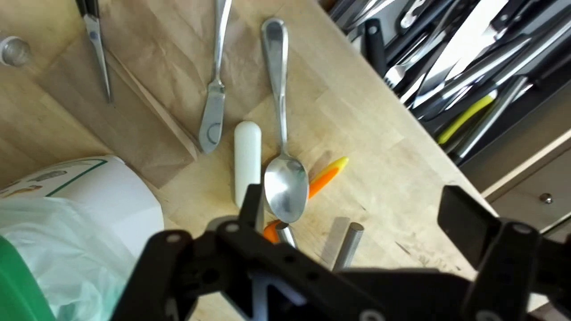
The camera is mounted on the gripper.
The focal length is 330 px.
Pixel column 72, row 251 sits 249 millimetres from the camera.
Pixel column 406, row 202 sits 413 millimetres from the camera.
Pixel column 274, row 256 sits 92 millimetres from the camera.
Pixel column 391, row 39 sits 506 millimetres from the camera.
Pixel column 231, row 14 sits 321 millimetres from the camera.
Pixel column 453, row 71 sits 507 millimetres from the camera.
